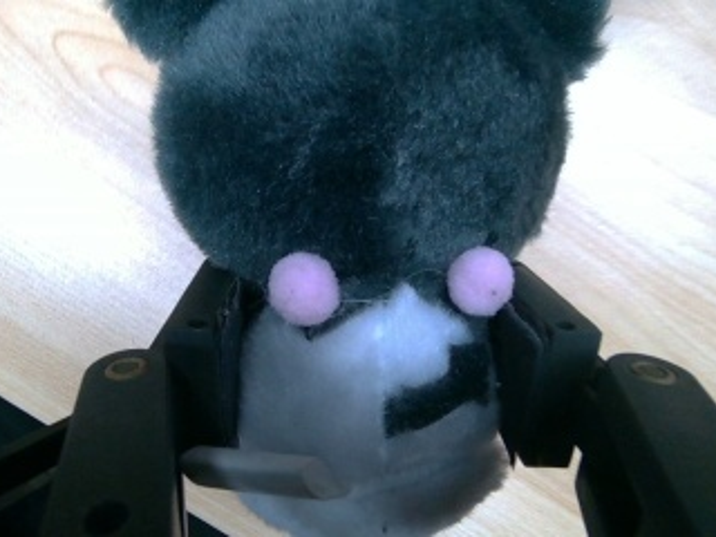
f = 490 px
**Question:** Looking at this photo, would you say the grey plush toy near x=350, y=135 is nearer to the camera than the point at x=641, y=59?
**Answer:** yes

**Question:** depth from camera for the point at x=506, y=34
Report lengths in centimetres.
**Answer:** approximately 6.8 cm

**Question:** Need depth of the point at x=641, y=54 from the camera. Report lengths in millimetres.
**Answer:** approximately 190 mm

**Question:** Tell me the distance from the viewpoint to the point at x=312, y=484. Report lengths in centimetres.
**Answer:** approximately 6.8 cm

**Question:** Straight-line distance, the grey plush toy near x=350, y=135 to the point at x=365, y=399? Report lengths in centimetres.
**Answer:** approximately 3.8 cm

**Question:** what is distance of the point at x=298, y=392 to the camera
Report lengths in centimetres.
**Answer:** approximately 7.5 cm

